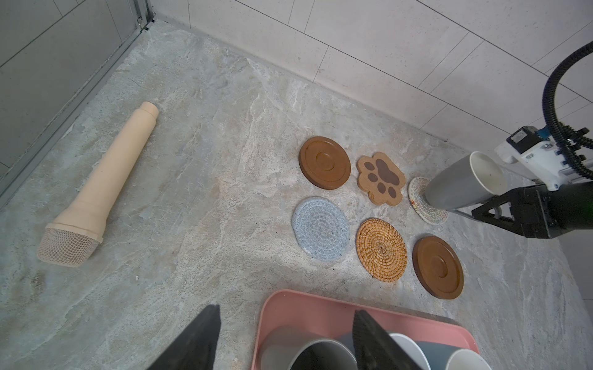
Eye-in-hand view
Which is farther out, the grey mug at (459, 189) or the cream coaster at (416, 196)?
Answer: the cream coaster
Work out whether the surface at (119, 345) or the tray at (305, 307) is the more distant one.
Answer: the tray at (305, 307)
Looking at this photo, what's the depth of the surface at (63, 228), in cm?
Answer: 22.1 cm
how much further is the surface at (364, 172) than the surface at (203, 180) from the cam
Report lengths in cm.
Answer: 10.4 cm
